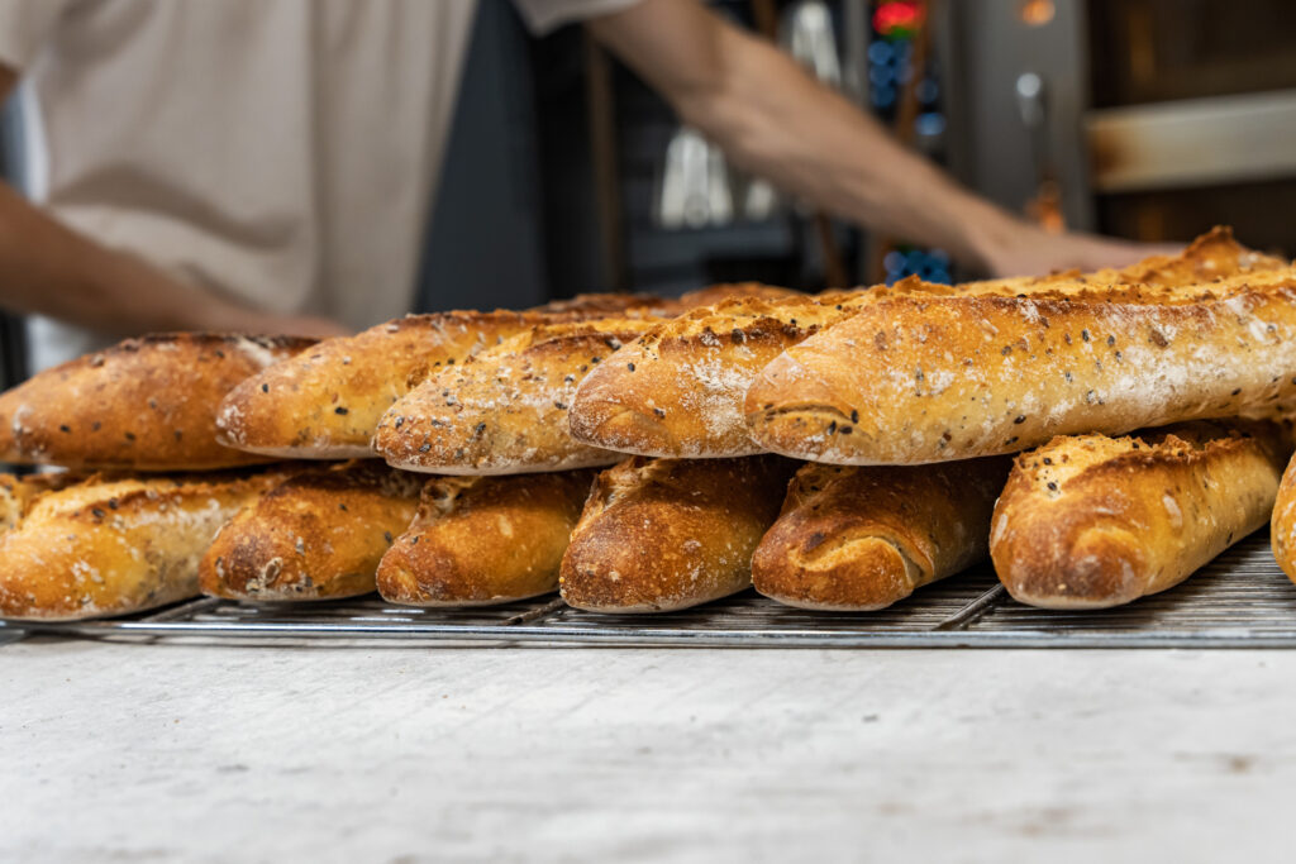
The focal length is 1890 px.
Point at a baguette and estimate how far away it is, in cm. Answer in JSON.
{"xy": [753, 332], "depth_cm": 85.6}
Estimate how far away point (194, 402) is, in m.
0.945
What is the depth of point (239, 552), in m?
0.887
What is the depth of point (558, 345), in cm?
89.3
